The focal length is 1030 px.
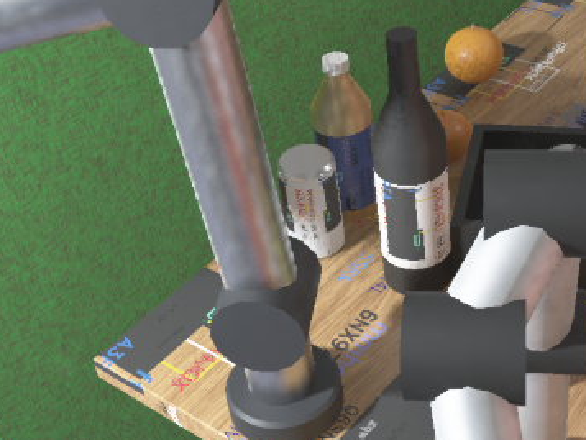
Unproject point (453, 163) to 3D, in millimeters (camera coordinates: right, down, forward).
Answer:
(206, -73, 1306)

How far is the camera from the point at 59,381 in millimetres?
1523

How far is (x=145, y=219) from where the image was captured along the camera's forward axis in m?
1.553

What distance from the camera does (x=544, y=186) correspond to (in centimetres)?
59.0

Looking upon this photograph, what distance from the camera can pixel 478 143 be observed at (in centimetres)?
120.3

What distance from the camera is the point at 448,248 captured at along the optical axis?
3.625ft

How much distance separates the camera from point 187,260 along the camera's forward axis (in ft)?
5.456

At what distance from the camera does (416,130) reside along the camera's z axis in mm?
1000

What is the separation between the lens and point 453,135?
1.262m

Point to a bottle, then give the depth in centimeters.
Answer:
(347, 135), 116.4 centimeters

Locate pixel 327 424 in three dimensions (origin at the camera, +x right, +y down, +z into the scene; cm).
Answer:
(3.3, 19.3, 98.0)
